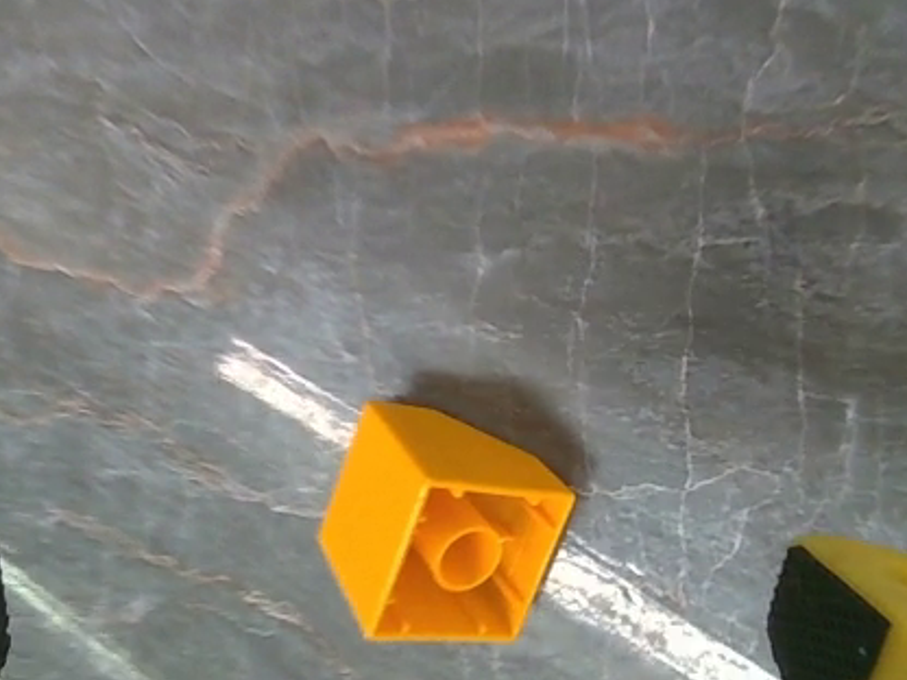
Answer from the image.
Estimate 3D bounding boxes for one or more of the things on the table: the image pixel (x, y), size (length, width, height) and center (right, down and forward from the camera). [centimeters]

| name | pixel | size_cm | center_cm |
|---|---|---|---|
| orange toy block | [437, 526] | [4.0, 3.4, 3.0] | [-0.3, 3.3, 15.9] |

